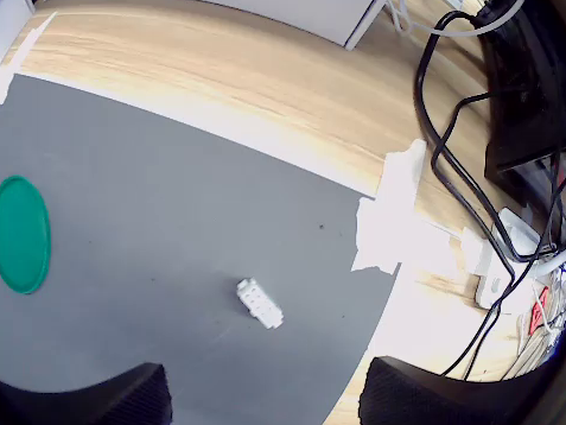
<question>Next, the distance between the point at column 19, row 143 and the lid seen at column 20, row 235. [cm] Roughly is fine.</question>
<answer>7 cm</answer>
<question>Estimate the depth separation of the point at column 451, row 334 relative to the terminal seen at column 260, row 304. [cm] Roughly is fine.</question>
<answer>4 cm</answer>
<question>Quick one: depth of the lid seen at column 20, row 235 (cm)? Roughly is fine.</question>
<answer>16 cm</answer>
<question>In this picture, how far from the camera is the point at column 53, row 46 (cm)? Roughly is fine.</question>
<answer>17 cm</answer>
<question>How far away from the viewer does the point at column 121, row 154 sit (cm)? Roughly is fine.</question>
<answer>18 cm</answer>
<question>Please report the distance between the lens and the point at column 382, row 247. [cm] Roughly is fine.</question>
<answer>20 cm</answer>
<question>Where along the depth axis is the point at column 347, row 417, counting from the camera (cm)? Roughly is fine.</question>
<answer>18 cm</answer>
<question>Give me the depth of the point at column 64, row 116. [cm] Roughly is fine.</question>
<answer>17 cm</answer>
